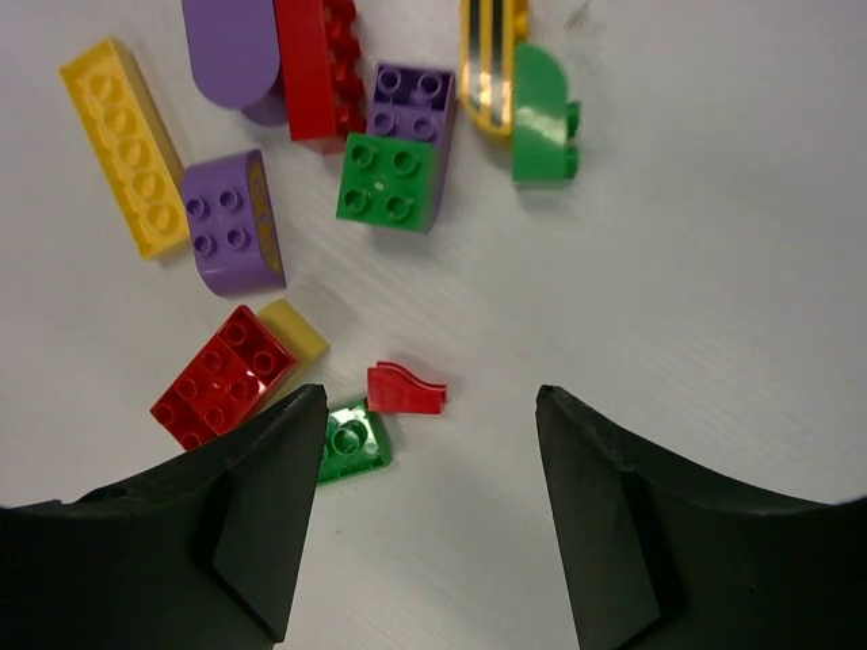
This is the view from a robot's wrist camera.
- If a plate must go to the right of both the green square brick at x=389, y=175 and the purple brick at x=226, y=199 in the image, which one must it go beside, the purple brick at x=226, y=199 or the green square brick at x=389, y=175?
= the green square brick
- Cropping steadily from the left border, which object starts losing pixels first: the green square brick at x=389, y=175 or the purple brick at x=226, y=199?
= the purple brick
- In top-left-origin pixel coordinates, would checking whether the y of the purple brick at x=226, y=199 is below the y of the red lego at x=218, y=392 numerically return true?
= yes
